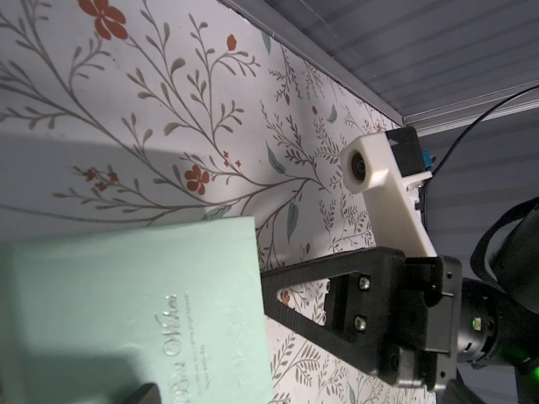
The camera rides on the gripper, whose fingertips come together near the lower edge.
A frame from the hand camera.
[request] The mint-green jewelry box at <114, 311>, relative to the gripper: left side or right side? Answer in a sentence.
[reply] Aligning the TCP with the mint-green jewelry box at <114, 311> requires a shift to the left.
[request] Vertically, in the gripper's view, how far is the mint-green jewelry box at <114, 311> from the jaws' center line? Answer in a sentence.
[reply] The gripper's vertical error to the mint-green jewelry box at <114, 311>, expressed in its own frame, is 2.7 cm up.
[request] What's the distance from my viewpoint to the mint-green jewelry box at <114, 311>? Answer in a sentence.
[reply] The camera is separated from the mint-green jewelry box at <114, 311> by 9.1 cm.
